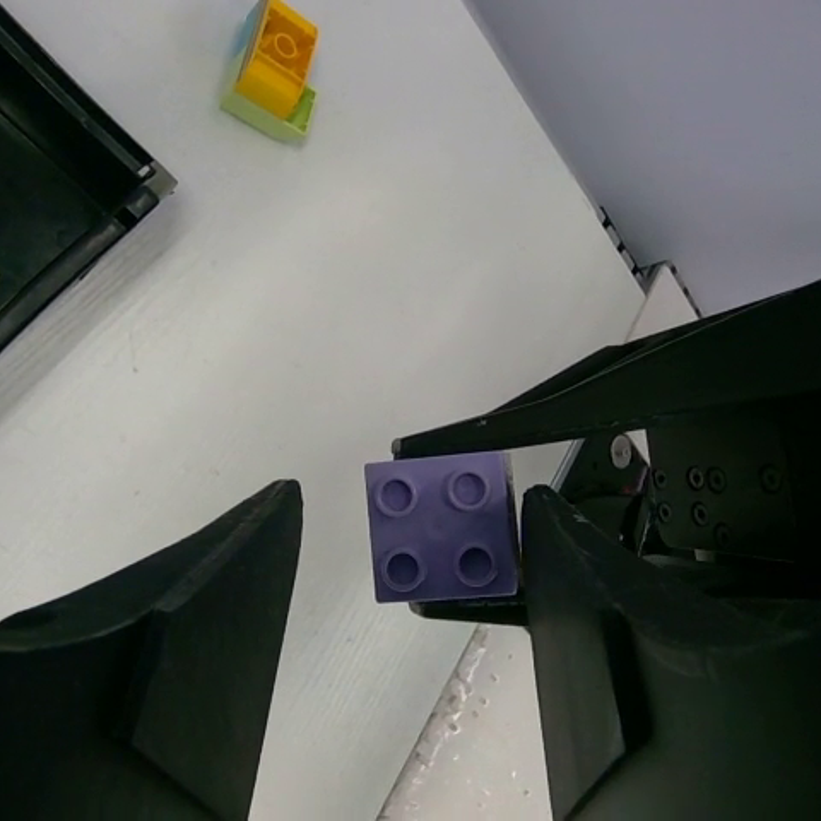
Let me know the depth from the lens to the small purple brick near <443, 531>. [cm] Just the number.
14.8
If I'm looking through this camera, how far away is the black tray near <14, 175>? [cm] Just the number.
31.0
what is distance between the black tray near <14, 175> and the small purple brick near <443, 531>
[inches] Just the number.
11.5
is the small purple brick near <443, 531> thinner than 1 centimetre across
No.
